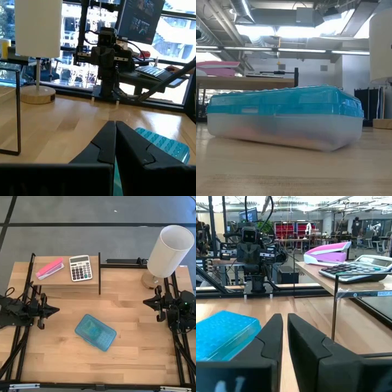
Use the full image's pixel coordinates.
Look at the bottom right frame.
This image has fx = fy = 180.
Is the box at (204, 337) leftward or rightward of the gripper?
left
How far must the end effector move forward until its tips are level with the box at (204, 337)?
20.9 centimeters
